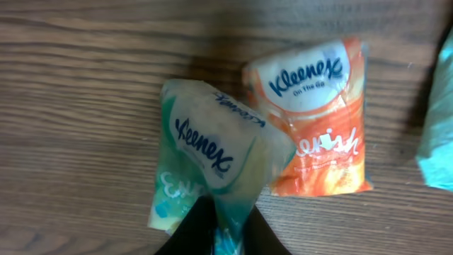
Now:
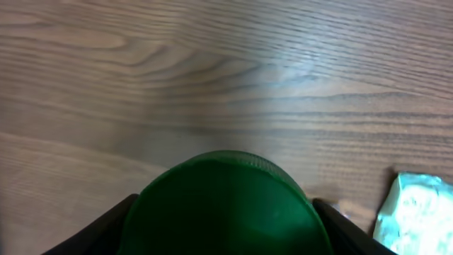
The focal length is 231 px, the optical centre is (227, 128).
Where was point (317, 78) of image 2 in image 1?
out of view
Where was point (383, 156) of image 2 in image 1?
out of view
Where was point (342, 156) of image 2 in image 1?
out of view
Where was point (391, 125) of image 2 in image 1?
out of view
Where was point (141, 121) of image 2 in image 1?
out of view
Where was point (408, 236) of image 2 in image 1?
out of view
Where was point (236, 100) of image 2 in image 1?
out of view
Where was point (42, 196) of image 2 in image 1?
out of view
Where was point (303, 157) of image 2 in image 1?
out of view
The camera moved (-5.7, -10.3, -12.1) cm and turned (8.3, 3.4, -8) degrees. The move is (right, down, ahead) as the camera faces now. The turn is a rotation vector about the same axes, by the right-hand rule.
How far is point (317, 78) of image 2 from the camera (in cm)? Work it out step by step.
Same point in image 1: out of view, so can't triangulate
Depth ≈ 21.5 cm
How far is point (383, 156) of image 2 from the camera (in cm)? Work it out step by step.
Same point in image 1: out of view, so can't triangulate
Depth ≈ 22.8 cm
